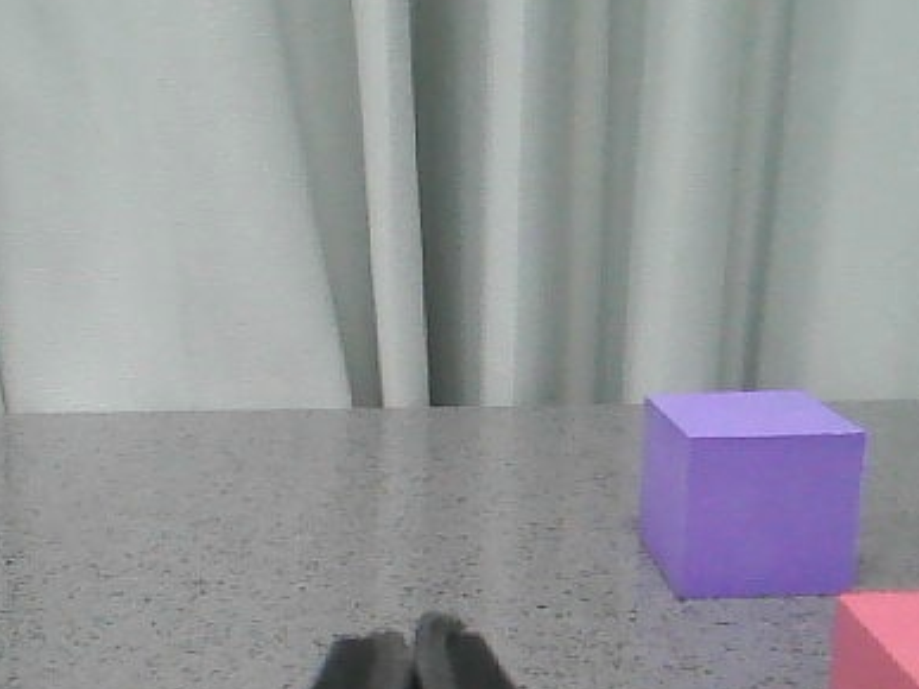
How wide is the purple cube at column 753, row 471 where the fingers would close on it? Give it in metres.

0.080 m

